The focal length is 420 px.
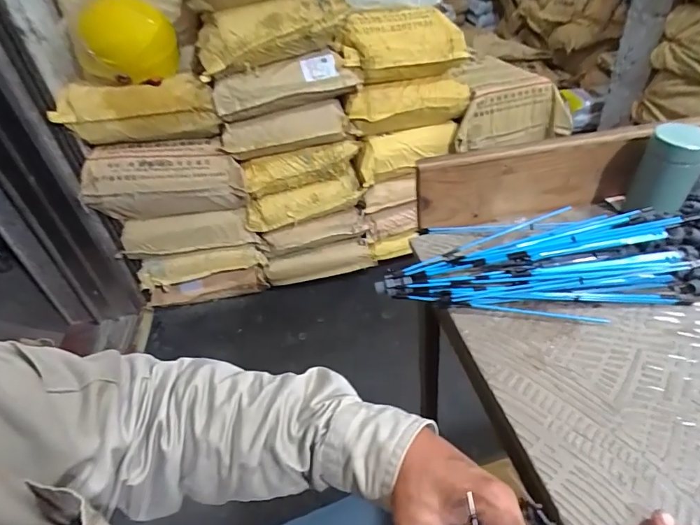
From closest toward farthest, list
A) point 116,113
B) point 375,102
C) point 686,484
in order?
point 686,484, point 116,113, point 375,102

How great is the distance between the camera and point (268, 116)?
131.1 centimetres

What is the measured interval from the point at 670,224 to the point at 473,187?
0.212 metres

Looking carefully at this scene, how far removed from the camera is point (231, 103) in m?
1.267

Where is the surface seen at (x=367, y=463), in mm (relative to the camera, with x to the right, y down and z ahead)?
(12, 126, 259)

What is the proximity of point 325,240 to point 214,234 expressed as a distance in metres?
0.380

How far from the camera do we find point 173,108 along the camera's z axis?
1234 millimetres

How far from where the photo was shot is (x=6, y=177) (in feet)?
4.122

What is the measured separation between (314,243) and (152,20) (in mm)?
801

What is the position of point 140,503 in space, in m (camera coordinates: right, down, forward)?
(-0.150, 0.174, 0.311)

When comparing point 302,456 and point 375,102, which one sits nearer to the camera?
point 302,456

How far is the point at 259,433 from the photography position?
292 mm

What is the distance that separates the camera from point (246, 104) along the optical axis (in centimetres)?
127.8

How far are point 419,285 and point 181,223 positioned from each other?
1.193 metres

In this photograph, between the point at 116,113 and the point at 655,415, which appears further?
the point at 116,113

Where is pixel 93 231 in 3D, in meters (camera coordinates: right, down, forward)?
(-0.798, -0.094, 1.395)

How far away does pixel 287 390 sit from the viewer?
30.7 cm

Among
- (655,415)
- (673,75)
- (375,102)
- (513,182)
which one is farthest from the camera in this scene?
(673,75)

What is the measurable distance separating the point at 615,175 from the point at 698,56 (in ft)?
5.152

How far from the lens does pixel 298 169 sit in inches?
56.12

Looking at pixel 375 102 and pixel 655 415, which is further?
pixel 375 102

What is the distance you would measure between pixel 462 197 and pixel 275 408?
1.144 ft

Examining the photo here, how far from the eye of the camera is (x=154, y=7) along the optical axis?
123.7 cm
